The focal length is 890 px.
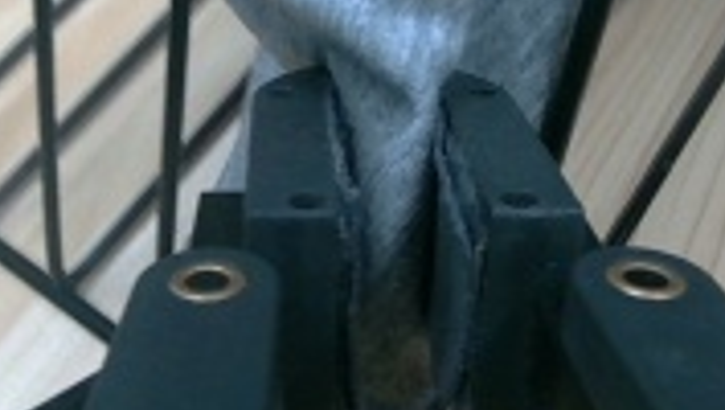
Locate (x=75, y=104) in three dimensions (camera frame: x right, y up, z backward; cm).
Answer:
(-7.3, 2.6, -22.2)

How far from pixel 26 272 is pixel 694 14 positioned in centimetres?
16.9

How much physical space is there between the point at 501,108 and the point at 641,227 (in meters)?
0.100

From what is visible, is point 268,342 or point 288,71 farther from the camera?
point 288,71

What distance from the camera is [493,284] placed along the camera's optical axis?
0.278 ft

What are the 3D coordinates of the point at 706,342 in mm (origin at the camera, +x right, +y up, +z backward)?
(26, -10, -69)

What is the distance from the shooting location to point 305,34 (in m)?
0.104

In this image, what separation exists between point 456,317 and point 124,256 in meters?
0.126

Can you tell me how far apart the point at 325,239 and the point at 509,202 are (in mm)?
18

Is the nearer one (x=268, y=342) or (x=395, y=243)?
(x=268, y=342)

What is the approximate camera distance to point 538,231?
83 millimetres

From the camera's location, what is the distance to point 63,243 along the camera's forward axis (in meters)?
0.203

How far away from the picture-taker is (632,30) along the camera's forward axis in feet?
0.710

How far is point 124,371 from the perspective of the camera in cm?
6.5

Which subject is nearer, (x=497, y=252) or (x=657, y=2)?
(x=497, y=252)

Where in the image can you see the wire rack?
(38, 38)

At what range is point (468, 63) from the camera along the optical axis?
11.4 centimetres

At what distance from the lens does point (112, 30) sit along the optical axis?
0.234 meters
